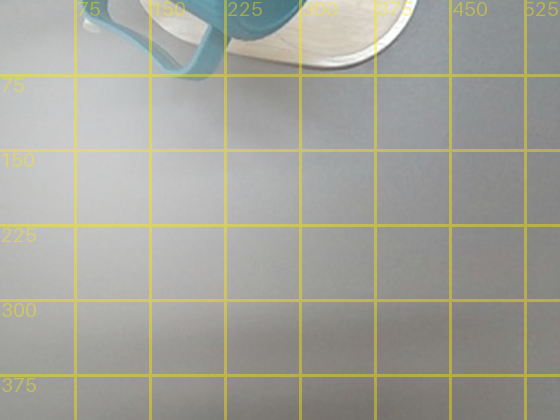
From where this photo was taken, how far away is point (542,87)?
20.9 inches
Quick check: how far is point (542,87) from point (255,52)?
8.8 inches
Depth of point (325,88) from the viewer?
21.1 inches
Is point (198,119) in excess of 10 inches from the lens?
Yep
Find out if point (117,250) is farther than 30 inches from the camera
Nope
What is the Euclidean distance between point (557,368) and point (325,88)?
11.4 inches
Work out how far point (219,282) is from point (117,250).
3.3 inches
